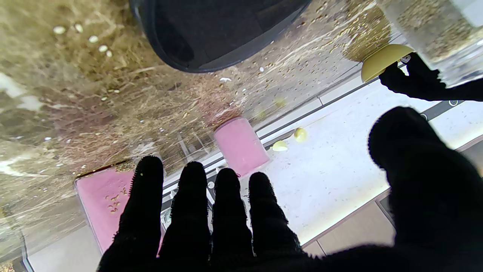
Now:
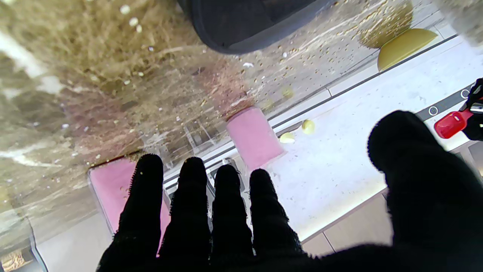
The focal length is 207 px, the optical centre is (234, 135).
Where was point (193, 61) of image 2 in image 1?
[168, 78]
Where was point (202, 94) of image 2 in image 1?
[183, 106]
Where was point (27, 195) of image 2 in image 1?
[15, 204]
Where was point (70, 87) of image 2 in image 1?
[49, 104]
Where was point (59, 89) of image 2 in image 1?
[38, 107]
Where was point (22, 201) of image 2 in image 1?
[10, 210]
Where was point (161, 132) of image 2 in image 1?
[146, 143]
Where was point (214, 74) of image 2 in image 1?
[191, 88]
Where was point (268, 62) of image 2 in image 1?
[246, 76]
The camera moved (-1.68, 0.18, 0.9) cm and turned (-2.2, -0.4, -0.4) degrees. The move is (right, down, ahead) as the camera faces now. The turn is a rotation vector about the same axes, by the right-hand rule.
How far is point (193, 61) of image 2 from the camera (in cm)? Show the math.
Match in image 1: (168, 78)
Lens distortion: small
With the camera's turn undone = (168, 78) rotated by (2.2, 0.4, 0.4) degrees = (169, 69)
Shift in x = 169 - 193 = -24 px
Pixels from centre = 169 - 234 = -65 px
Depth = (focal length * move right - pixels from centre * move ahead) / shift = (207 * (-1.68) - (-65) * 0.9) / (-24) = (-347.76 - (-58.5)) / (-24) = -289.26 / (-24) = 12.1 cm
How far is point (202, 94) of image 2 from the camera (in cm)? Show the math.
Match in image 1: (183, 106)
Lens distortion: small
With the camera's turn undone = (183, 106) rotated by (2.2, 0.4, 0.4) degrees = (184, 98)
Shift in x = 184 - 202 = -18 px
Pixels from centre = 184 - 234 = -50 px
Depth = (focal length * move right - pixels from centre * move ahead) / shift = (207 * (-1.68) - (-50) * 0.9) / (-18) = (-347.76 - (-45)) / (-18) = -302.76 / (-18) = 16.8 cm
